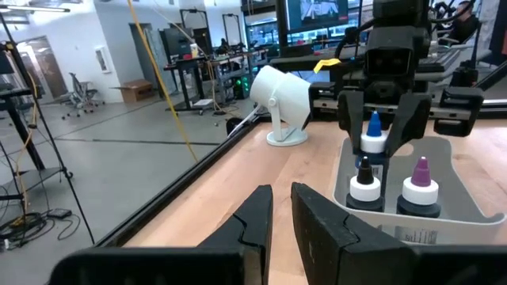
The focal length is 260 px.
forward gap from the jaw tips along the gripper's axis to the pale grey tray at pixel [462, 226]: 8.2 centimetres
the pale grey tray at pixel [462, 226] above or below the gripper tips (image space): Below
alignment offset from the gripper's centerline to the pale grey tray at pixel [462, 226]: Right 16.4 centimetres, then down 8.3 centimetres
